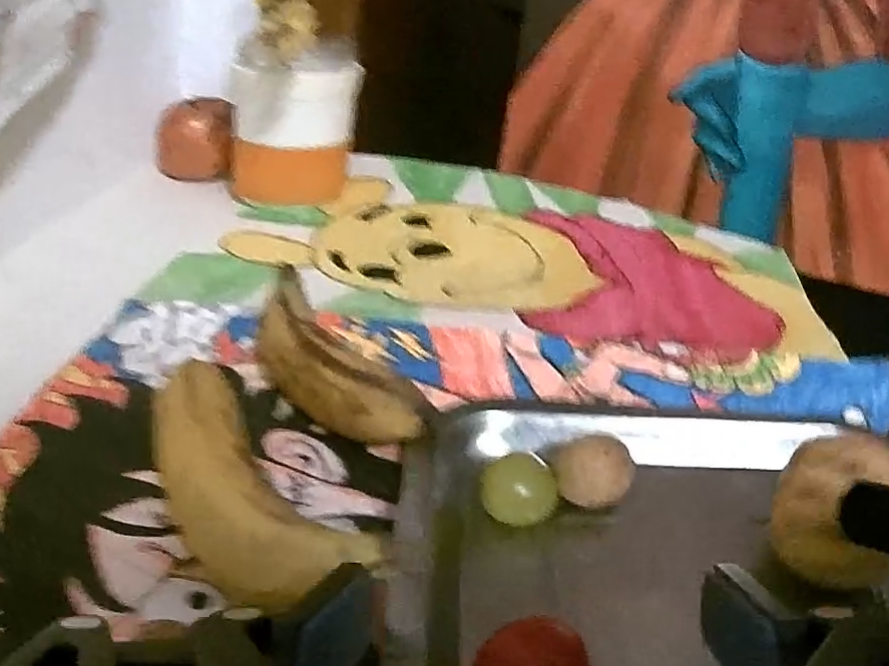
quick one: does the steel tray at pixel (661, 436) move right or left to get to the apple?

left

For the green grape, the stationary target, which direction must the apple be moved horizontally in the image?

right

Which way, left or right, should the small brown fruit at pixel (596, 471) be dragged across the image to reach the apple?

left

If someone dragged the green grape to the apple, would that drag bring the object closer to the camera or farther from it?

farther

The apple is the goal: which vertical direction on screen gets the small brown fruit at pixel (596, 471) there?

up

